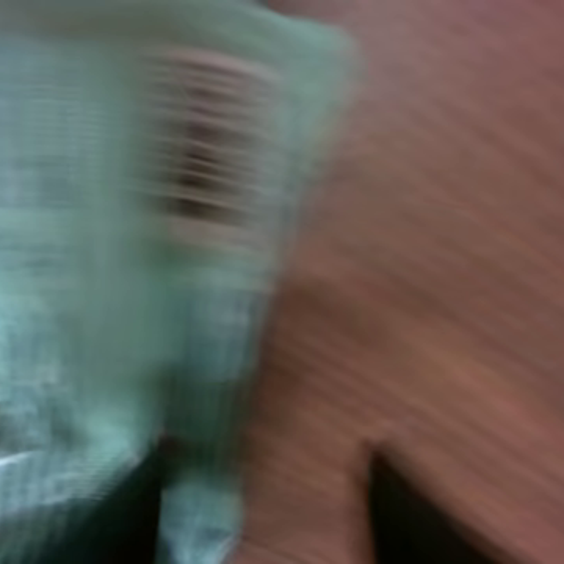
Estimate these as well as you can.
What two moves in the plane normal to the approach direction would put the TCP in line with the packet seen at (49,268)? Give it in inches.
left 1.7, up 1.2

By how much should the gripper move forward to bring its tips level with the packet seen at (49,268)? Give it in inches.
0.9

